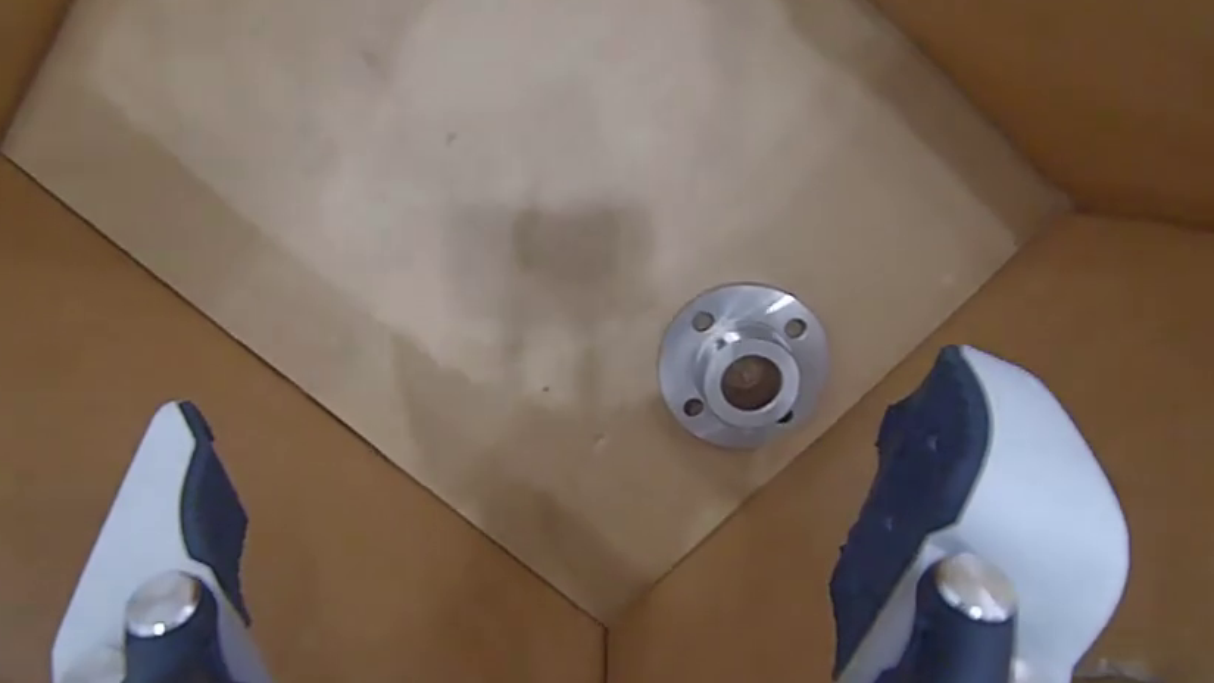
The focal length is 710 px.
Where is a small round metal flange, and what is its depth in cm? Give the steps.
Pixel: (742, 356)
Edge pixels: (658, 365), (827, 365)
Size in the image = 827 - 658 = 169 px
Physical size ≈ 5.7 cm
Distance from the camera = focal length * physical size / size in the image = 710 * 5.7 / 169 = 23.9 cm
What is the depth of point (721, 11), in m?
0.21
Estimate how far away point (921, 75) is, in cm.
20.8
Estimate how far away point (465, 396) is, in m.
0.25
